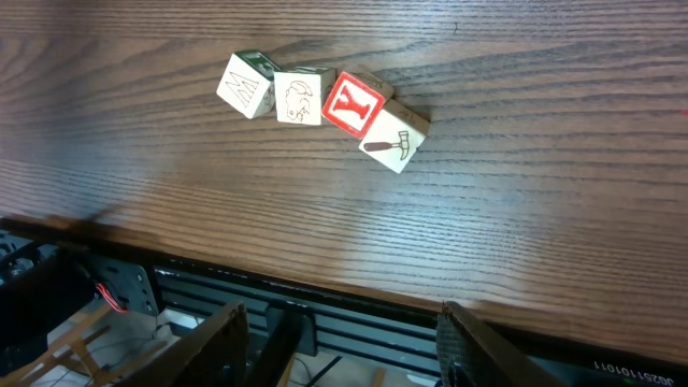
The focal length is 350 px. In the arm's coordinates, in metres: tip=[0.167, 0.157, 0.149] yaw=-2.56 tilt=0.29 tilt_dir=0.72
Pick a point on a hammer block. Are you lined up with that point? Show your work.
Hammer block: at (395, 138)
Going straight down, the gripper lands at: (404, 156)
Gap right in the image ≈ -0.006 m
Gap up in the image ≈ 0.010 m
Image right, in the arm's axes = (cos(yaw), sin(yaw)) = (cos(-2.56), sin(-2.56)) = (-0.836, -0.549)
Image up, in the arm's axes = (-sin(yaw), cos(yaw)) = (0.549, -0.836)
Move = gap right × image right + gap up × image up = -0.006 × (-0.836, -0.549) + 0.010 × (0.549, -0.836) = (0.011, -0.005) m
Goal = tip + move = (0.167, 0.157) + (0.011, -0.005) = (0.178, 0.152) m
Distance to move = √(0.011² + (-0.005)²) = 0.012 m
Lined up (within 0.02 m)? 0.012 < 0.02, so yes
